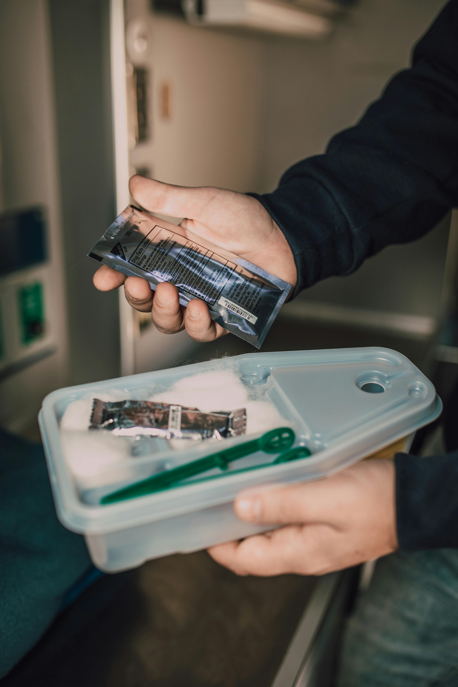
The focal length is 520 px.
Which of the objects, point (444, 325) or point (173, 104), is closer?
point (173, 104)

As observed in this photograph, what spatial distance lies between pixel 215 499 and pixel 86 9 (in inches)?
45.8

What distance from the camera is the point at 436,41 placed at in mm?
684

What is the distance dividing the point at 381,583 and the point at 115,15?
1.23m

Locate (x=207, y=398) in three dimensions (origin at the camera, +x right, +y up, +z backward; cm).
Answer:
(-2, -4, -41)

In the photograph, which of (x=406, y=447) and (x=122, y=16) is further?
(x=122, y=16)

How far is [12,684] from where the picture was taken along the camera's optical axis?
1.55 ft

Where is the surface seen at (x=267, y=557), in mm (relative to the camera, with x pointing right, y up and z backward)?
(33, -182, -444)

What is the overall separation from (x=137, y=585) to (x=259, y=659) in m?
0.16

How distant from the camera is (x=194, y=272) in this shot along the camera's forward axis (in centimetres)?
46

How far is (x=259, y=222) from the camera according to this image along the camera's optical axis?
534mm

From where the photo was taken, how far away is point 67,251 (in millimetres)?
1333

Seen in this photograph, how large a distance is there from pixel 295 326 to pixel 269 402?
5.9 inches

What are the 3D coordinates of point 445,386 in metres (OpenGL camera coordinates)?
(0.42, -0.08, -1.00)

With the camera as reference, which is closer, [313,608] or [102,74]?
[313,608]

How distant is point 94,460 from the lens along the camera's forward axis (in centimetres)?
35

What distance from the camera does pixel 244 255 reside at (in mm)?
524

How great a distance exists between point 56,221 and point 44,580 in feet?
3.36

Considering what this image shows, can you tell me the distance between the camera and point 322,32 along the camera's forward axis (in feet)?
5.12

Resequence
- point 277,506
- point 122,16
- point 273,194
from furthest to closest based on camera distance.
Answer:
point 122,16, point 273,194, point 277,506

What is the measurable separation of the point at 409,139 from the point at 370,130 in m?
0.05

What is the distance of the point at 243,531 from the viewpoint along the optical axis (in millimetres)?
422

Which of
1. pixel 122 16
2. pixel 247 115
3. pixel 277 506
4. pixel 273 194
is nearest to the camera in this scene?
pixel 277 506
